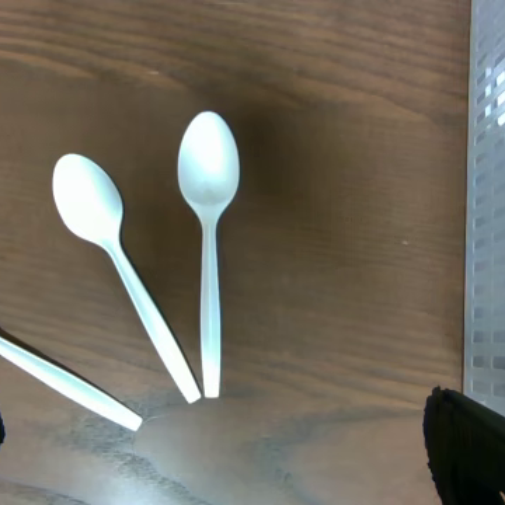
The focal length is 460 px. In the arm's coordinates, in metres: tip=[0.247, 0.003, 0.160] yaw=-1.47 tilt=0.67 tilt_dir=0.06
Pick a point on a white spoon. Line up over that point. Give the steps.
White spoon: pixel (208, 152)
Going straight down, the gripper lands at: (195, 374)
Offset right in the picture ≈ 0.006 m
Offset up in the picture ≈ 0.132 m
Picture right, in the arm's axes = (cos(yaw), sin(yaw)) = (cos(-1.47), sin(-1.47)) = (0.101, -0.995)
Picture up, in the arm's axes = (-sin(yaw), cos(yaw)) = (0.995, 0.101)
Move = offset right · picture right + offset up · picture up = 0.006 · (0.101, -0.995) + 0.132 · (0.995, 0.101) = (0.132, 0.007) m
New position = tip + move = (0.247, 0.003) + (0.132, 0.007) = (0.379, 0.010) m
Length of the move = √(0.132² + 0.007²) = 0.132 m
Lined up to begin with (within 0.02 m)? 0.132 ≥ 0.02, so no
